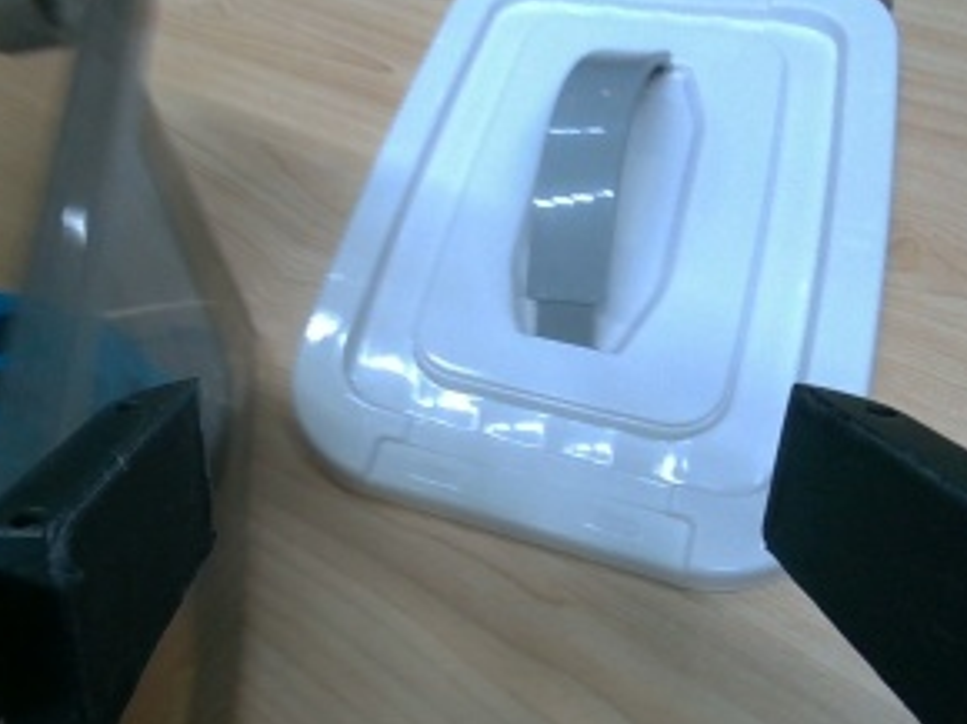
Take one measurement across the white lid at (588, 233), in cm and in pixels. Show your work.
Physical size ≈ 17.1 cm
Endpoints: (375, 171), (875, 317)
Apparent size = sqrt((875 - 375)^2 + (317 - 171)^2) = 521 px
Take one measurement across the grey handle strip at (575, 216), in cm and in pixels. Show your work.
Physical size ≈ 9.2 cm
Endpoints: (545, 334), (619, 53)
Apparent size = sqrt((619 - 545)^2 + (334 - 53)^2) = 291 px
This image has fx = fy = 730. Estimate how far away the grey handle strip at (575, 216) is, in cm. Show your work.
Distance from the camera = focal length * physical size / apparent size = 730 * 9.2 / 291 = 23.1 cm
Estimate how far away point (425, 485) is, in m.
0.214
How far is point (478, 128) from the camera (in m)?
0.279
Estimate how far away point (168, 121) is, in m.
0.309
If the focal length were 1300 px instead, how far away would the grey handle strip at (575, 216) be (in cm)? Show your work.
Distance from the camera = focal length * physical size / apparent size = 1300 * 9.2 / 291 = 41.1 cm
